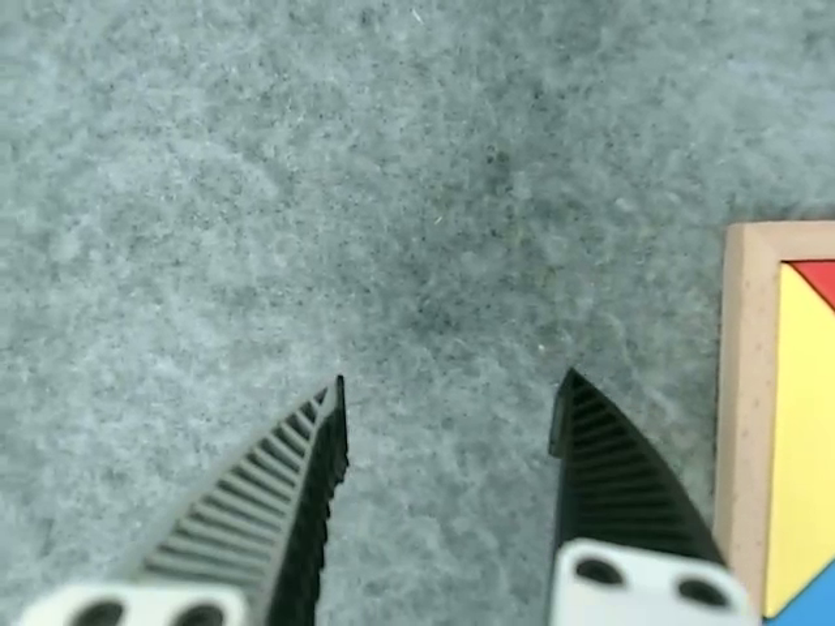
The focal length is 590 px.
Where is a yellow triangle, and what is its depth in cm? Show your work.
Pixel: (801, 531)
Endpoints: (799, 591), (813, 290)
Size in pixels = √((813 - 799)² + (591 - 290)²) = 301 px
Physical size ≈ 8.3 cm
Depth = focal length · physical size / size in pixels = 590 · 8.3 / 301 = 16.3 cm
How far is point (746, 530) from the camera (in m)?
0.159
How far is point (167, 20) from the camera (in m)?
0.149
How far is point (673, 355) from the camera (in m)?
0.162
